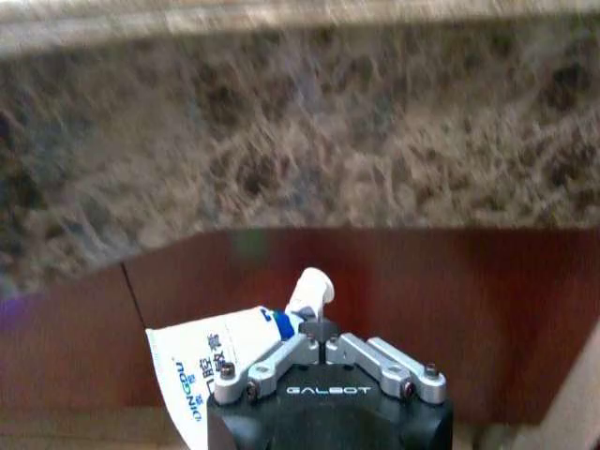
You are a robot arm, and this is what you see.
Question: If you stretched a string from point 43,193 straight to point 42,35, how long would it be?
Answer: roughly 12.6 cm

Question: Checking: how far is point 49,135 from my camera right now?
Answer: roughly 29.1 cm

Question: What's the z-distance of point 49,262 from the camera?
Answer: roughly 33.2 cm

